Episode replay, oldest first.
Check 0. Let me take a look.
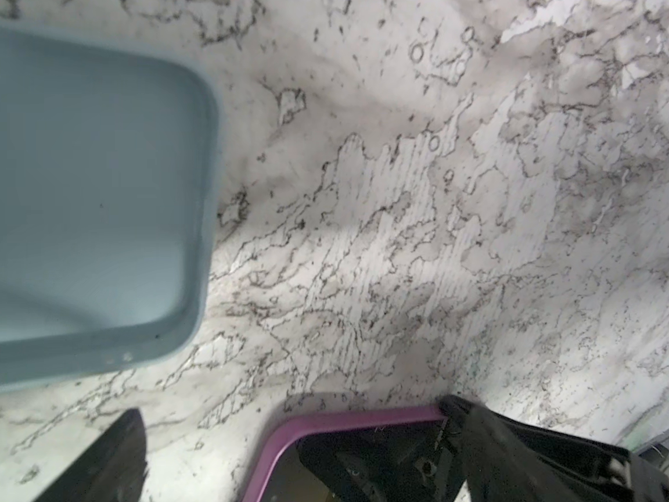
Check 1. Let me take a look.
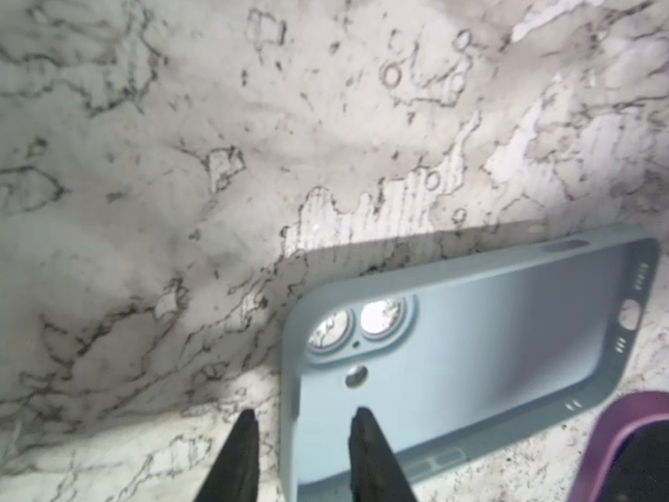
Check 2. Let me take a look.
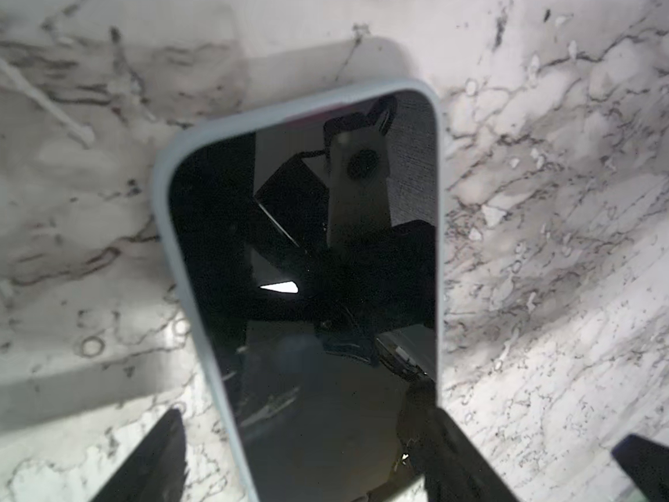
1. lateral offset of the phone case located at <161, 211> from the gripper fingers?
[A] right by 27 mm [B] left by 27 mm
B
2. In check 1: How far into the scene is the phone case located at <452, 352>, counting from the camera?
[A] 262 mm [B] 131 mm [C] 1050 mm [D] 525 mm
B
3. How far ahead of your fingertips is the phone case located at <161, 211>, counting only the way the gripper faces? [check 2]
10 mm
